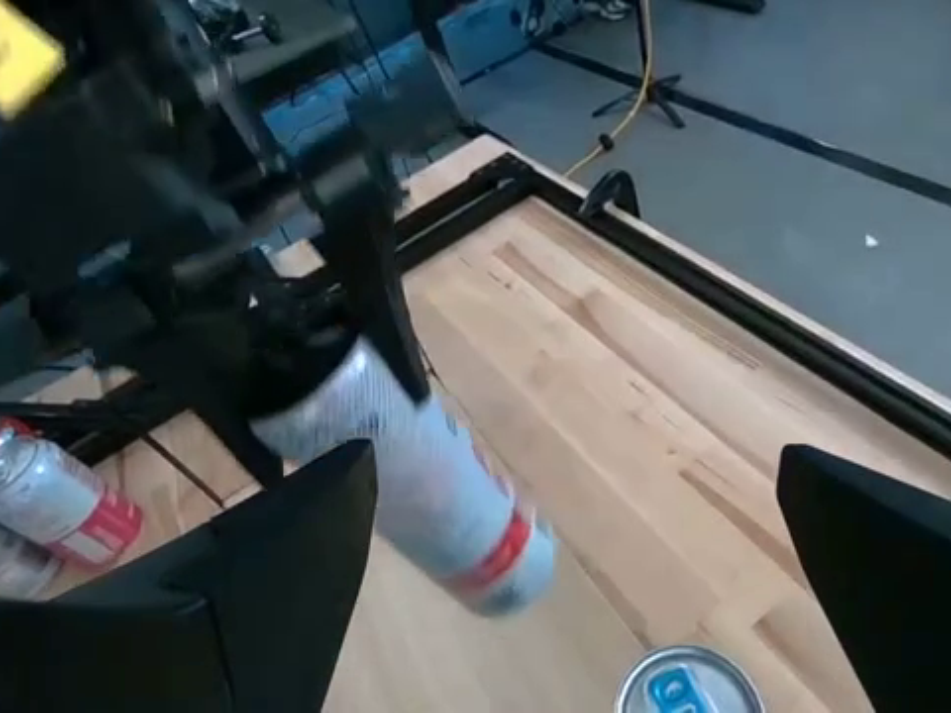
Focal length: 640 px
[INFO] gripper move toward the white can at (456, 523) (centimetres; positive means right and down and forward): -4.2, +10.0, +12.4
